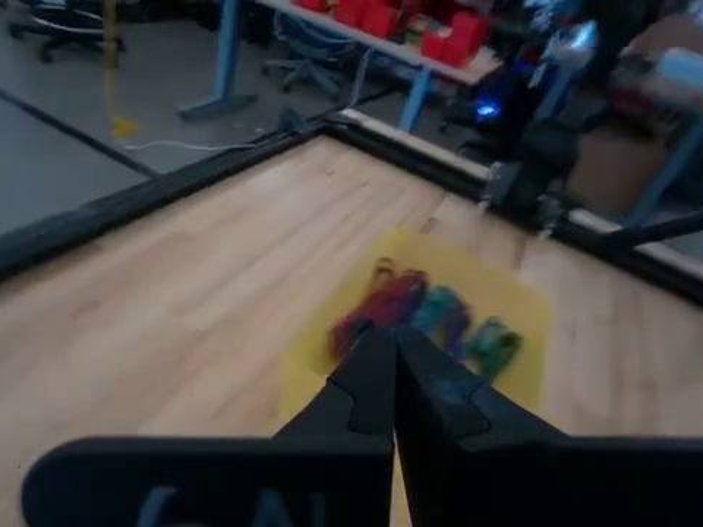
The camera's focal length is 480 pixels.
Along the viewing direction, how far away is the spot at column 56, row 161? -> ~2.09 m
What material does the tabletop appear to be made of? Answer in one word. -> Wood
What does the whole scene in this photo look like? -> A black gripper is held over a light wooden tabletop with dark edging, where a few colorful bundles rest on a flat patch of a different color. Behind the table is a room with a grey floor, office chairs and desks, one of which has red objects on it. The picture is somewhat blurry.
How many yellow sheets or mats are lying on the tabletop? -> There is one yellow sheet on the tabletop.
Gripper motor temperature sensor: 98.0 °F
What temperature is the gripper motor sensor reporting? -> The gripper motor sensor is reporting 98.0 °F.
